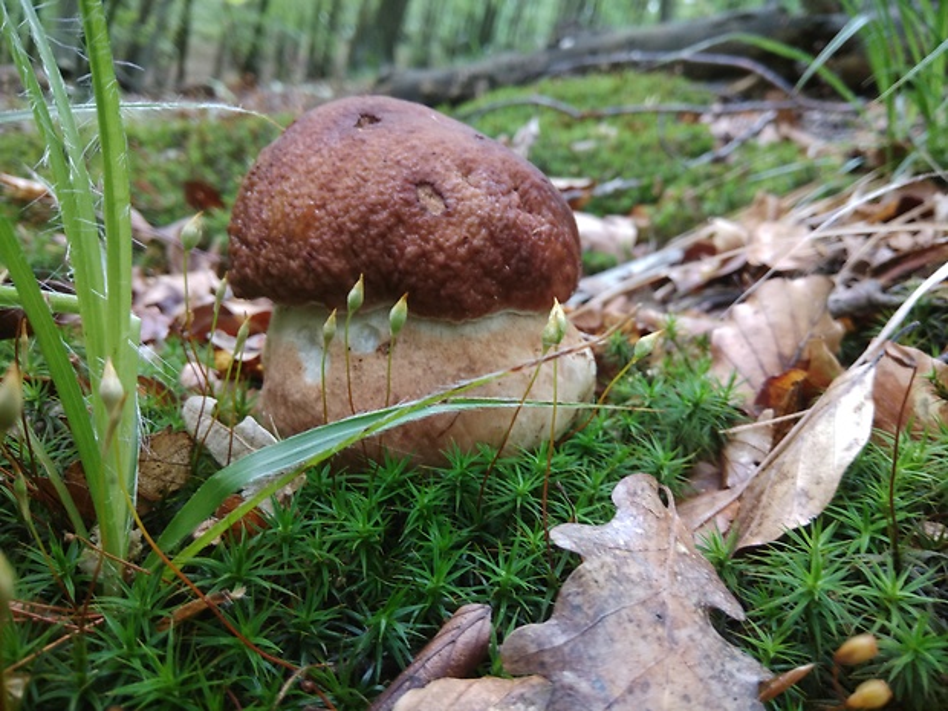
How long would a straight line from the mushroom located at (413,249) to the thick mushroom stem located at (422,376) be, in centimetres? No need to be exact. 3 centimetres
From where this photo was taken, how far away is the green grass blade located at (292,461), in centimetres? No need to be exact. 19 centimetres
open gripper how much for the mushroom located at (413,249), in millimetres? 94 millimetres
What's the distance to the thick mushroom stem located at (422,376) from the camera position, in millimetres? 233 millimetres
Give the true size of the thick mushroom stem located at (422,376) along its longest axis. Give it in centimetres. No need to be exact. 9 centimetres
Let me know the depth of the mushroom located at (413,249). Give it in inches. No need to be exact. 9 inches
